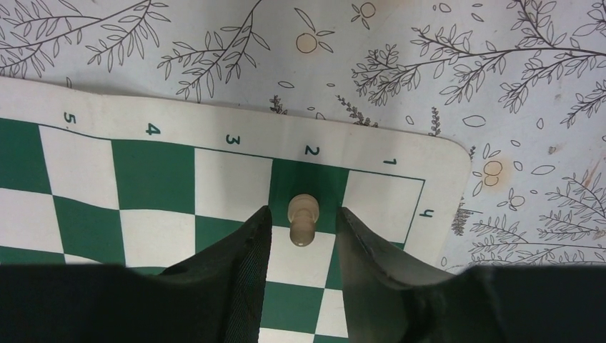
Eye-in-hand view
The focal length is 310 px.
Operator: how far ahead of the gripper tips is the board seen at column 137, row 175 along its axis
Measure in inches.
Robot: 0.6 in.
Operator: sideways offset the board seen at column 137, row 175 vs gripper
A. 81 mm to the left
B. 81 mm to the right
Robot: A.
